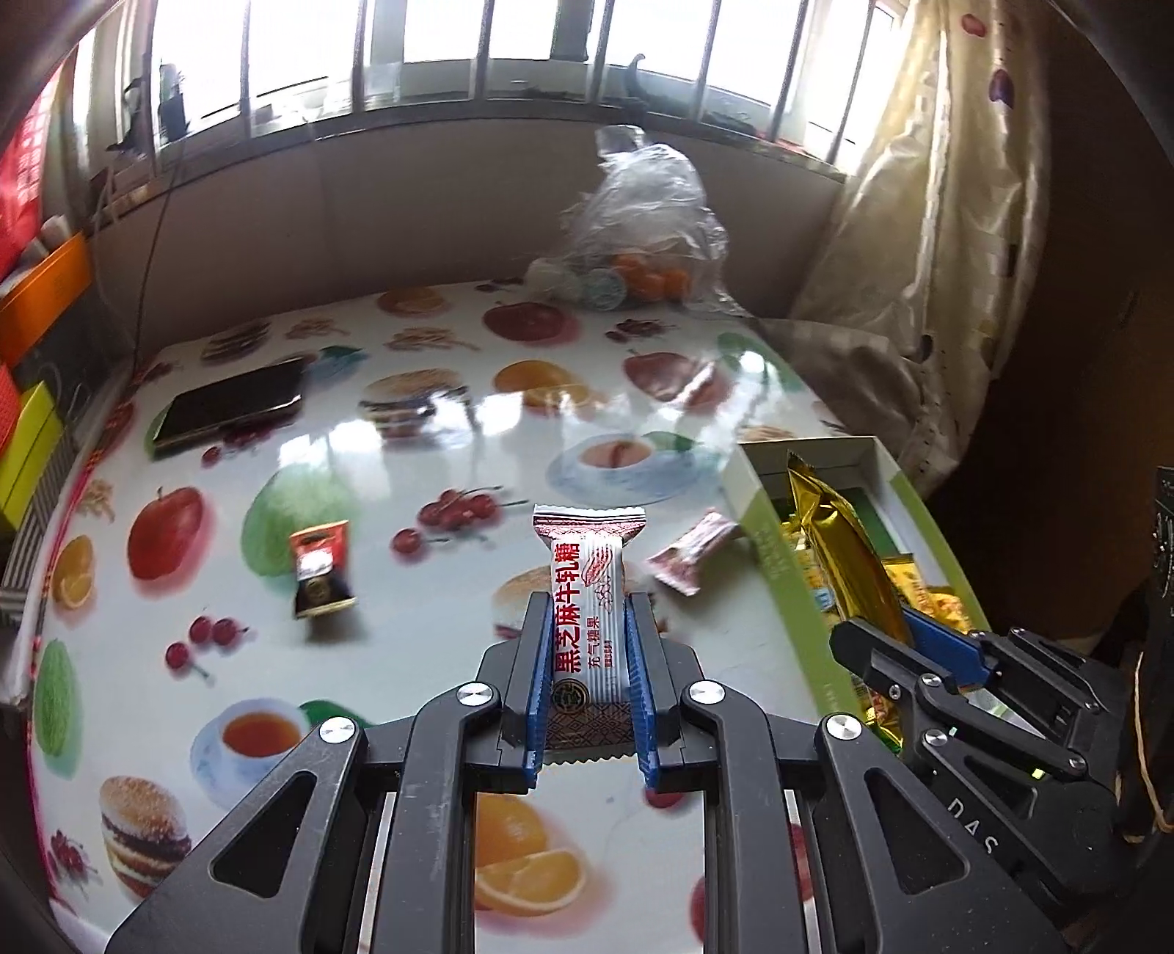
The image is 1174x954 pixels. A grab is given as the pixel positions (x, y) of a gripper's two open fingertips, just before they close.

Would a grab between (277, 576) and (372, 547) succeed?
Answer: Yes

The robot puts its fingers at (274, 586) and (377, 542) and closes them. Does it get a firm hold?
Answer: Yes

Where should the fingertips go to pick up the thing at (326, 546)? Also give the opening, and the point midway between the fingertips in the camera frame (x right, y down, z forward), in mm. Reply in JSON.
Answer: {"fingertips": [[285, 580], [364, 557]], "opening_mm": 52, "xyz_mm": [-149, 44, 226]}

